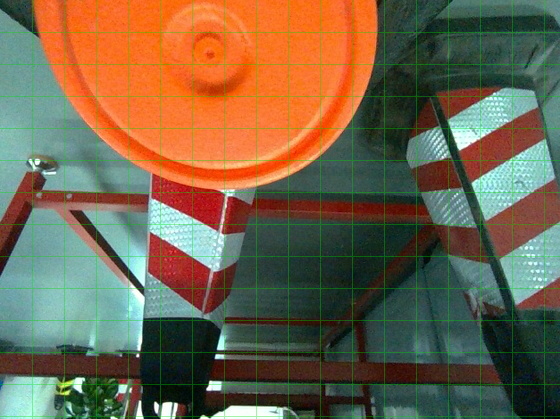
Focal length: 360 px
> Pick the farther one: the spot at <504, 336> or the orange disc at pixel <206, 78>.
Probably the spot at <504, 336>.
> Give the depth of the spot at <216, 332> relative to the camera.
Depth: 0.572 m.
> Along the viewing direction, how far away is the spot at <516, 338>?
About 0.504 m from the camera.
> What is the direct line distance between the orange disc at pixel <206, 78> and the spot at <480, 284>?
Roughly 0.622 m in a straight line.
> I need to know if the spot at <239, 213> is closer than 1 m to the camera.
Yep.
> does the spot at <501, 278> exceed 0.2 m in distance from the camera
Yep.
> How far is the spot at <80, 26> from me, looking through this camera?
That's 0.060 m.
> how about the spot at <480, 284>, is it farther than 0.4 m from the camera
Yep.
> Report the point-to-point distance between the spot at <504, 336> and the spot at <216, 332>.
My estimate is 0.428 m.
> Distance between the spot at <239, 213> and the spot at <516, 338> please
Around 0.460 m, point to point.
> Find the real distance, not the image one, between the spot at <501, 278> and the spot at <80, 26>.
About 0.606 m apart.
